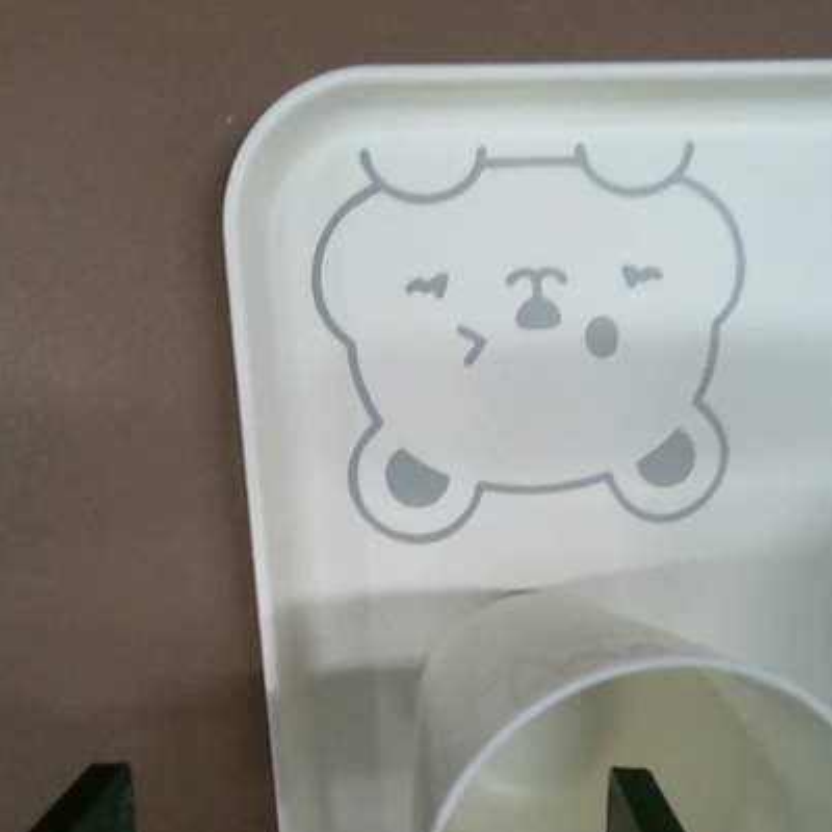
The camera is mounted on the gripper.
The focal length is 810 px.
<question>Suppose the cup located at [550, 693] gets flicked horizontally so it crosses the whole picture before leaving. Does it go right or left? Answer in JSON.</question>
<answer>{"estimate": "left"}</answer>
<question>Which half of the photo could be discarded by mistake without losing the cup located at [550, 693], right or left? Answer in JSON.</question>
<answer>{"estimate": "left"}</answer>
